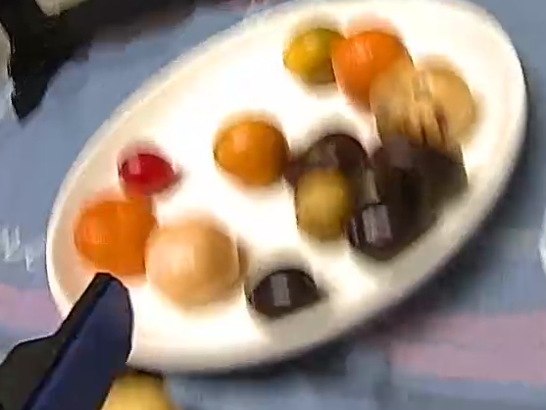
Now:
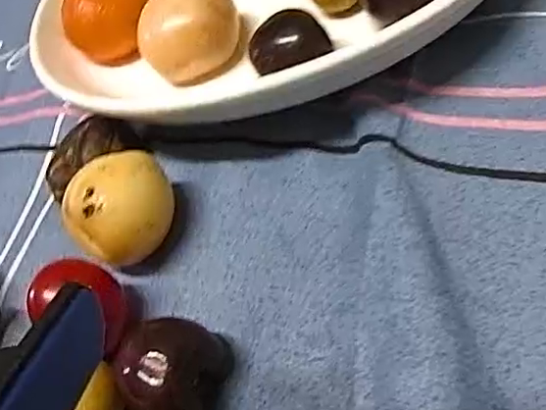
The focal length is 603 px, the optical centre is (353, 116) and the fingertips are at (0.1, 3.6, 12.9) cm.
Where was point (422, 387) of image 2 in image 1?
out of view
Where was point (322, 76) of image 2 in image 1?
[313, 332]
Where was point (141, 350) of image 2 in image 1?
out of view
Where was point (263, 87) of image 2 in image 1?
[261, 339]
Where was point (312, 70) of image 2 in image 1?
[304, 322]
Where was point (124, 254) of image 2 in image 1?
out of view
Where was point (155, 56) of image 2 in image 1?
[163, 285]
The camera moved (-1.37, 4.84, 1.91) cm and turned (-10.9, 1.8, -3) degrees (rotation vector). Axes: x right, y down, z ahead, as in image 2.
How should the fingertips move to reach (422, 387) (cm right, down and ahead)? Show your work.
In image 1: out of view, so can't triangulate
Estimated depth: about 13.3 cm
Right of the camera: about 1.7 cm
Down from the camera: about 6.5 cm
From the fingertips = (right, down, depth) - fingertips = (1.7, 6.5, 13.3) - (0.1, 3.6, 12.9) = (1.6, 2.9, 0.4) cm
Between the fingers? no
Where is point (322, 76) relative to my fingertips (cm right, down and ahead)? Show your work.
In image 1: (313, 332)
Lens distortion: too large to triangulate
Estimated depth: about 17.9 cm
Right of the camera = (x - centre x) * depth / focal length = (322 - 353) * 17.9 / 603 = -0.9 cm
Down from the camera = (y - centre y) * depth / focal length = (76 - 116) * 17.9 / 603 = -1.2 cm
From the fingertips = (right, down, depth) - fingertips = (-0.9, -1.2, 17.9) - (0.1, 3.6, 12.9) = (-1.0, -4.8, 5.0) cm
Between the fingers? no
